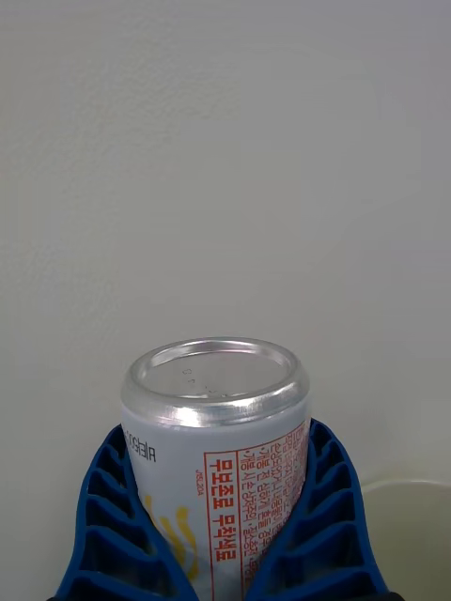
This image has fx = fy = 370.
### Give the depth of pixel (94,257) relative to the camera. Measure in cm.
21.3

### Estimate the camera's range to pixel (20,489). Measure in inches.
8.7

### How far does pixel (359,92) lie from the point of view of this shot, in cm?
25.2

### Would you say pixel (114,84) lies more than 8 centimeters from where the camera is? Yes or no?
Yes

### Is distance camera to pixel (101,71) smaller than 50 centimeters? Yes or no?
Yes

